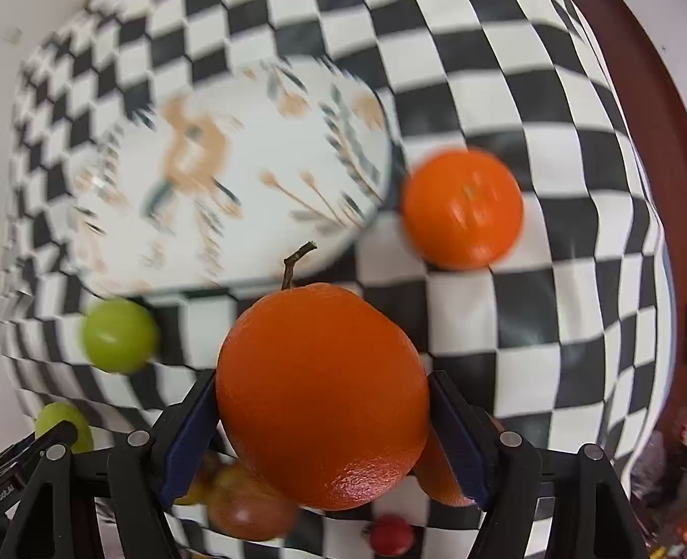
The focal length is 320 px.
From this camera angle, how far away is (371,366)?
0.085 meters

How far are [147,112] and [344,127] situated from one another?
14.7 cm

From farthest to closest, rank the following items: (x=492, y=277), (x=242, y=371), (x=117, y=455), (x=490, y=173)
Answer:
(x=492, y=277), (x=490, y=173), (x=242, y=371), (x=117, y=455)

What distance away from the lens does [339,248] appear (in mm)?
153

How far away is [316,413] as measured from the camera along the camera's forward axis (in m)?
0.078

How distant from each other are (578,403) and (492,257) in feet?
0.280

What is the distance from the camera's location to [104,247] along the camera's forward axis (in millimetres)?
181

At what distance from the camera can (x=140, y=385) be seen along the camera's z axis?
0.162 metres

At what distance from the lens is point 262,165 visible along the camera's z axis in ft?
0.539

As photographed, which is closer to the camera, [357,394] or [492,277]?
[357,394]

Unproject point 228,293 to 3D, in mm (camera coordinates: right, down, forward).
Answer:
(-60, 7, 159)

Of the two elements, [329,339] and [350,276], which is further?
[350,276]

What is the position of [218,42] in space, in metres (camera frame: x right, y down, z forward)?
(-0.083, -0.165, 0.159)

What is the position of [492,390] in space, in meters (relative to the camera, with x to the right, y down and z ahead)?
(0.070, 0.050, 0.128)

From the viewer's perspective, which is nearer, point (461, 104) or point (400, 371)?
point (400, 371)

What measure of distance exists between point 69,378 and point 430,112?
29.8 centimetres

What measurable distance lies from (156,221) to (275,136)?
0.309ft

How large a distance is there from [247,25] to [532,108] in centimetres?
18.4

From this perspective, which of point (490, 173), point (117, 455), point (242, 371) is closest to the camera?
point (117, 455)

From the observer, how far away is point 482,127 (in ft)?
0.447

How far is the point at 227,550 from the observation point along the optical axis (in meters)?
0.165

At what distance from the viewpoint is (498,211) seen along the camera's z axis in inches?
4.36

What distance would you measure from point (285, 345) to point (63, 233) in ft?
0.825
